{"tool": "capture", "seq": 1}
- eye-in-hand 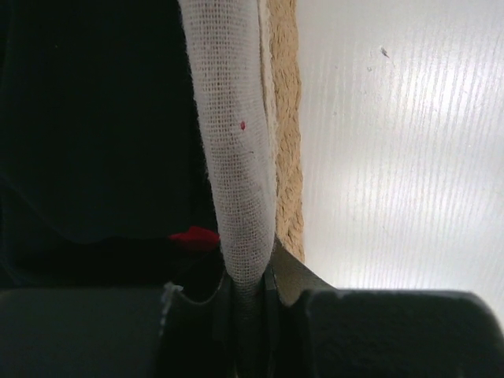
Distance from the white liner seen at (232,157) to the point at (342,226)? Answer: Approximately 0.204 m.
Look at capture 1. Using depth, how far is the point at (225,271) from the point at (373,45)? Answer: Approximately 0.187 m.
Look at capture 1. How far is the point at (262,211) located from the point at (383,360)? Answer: Approximately 0.061 m.
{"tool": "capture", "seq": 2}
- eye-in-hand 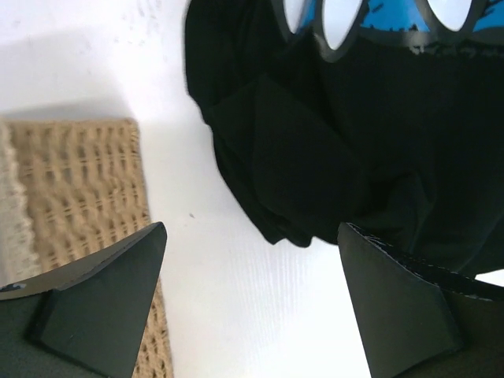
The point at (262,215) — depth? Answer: Approximately 0.267 m.
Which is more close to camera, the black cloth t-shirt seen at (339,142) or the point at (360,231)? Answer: The point at (360,231).
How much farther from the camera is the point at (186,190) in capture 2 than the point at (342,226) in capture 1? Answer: 0.050 m.
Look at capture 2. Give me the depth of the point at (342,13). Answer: Approximately 0.174 m.
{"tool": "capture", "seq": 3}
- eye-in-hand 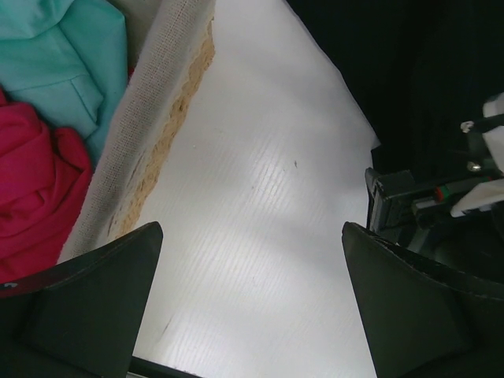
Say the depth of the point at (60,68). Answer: Approximately 0.232 m.
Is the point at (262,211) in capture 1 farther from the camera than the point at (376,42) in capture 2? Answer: No.
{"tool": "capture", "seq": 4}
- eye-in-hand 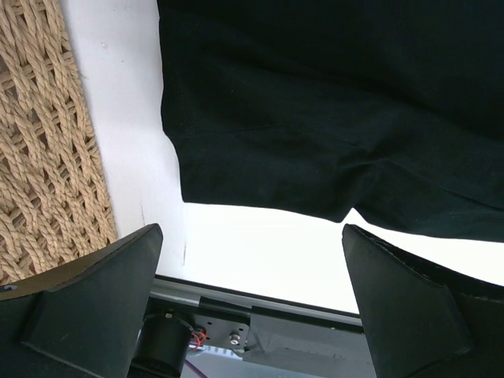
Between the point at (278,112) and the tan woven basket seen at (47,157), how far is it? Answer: Approximately 0.152 m.
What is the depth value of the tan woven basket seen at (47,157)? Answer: Approximately 0.197 m.
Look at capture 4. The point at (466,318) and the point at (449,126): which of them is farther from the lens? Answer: The point at (449,126).
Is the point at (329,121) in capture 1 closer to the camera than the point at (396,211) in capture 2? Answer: No.
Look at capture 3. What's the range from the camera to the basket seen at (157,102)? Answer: Approximately 0.123 m.
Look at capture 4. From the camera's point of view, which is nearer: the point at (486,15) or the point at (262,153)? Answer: The point at (486,15).
